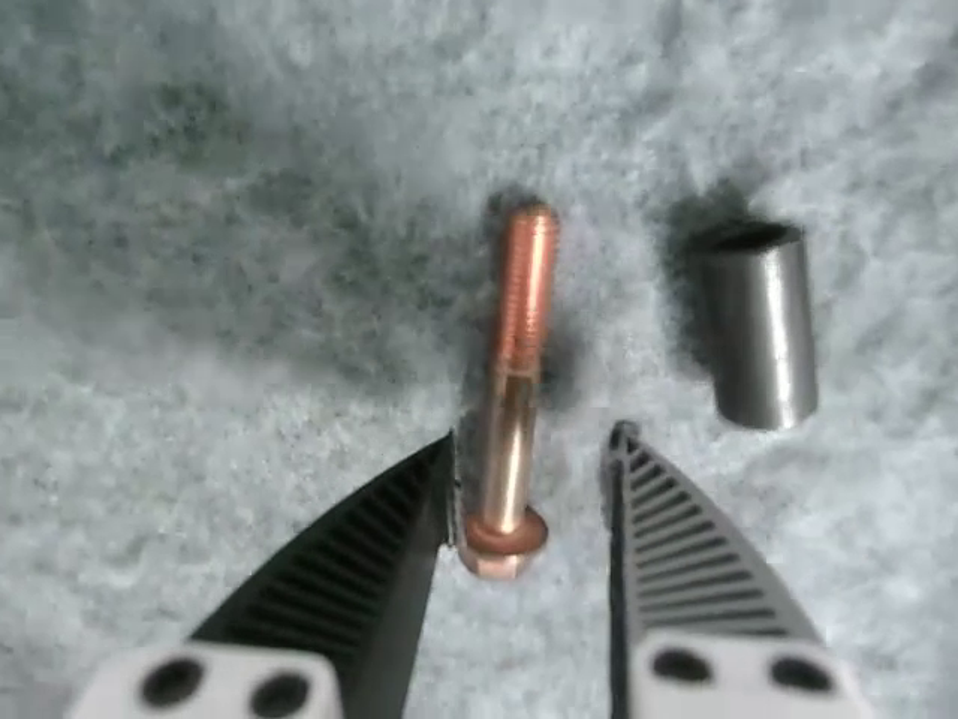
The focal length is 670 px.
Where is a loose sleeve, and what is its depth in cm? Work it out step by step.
Location: (759, 321)
Endpoints: (746, 222), (763, 428)
Size in the image = sqrt((763 - 746)**2 + (428 - 222)**2) = 207 px
True size ~ 3.6 cm
Distance = focal length * true size / size in the image = 670 * 3.6 / 207 = 11.7 cm
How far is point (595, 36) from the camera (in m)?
0.108
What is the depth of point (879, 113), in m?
0.111
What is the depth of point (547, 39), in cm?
10.9
